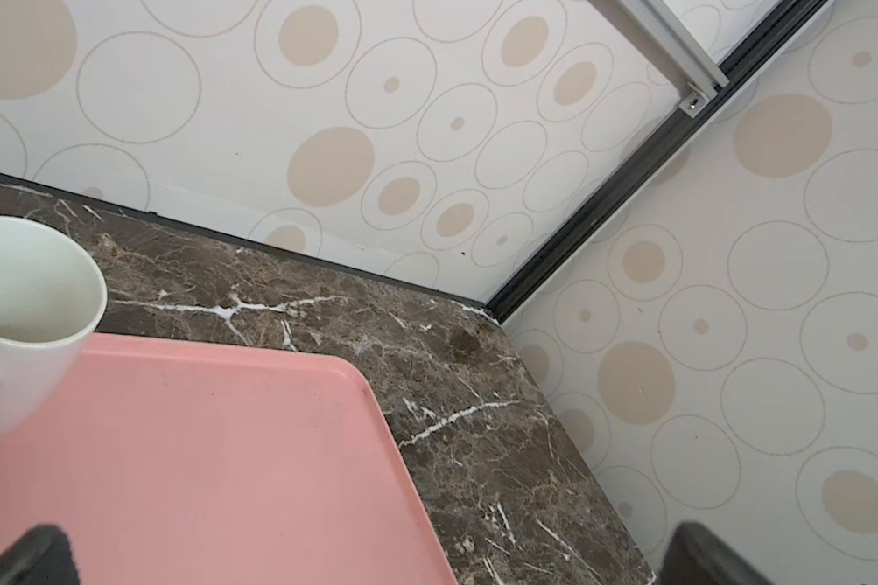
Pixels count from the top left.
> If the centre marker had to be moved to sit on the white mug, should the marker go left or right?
left
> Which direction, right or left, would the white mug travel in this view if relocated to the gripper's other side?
right
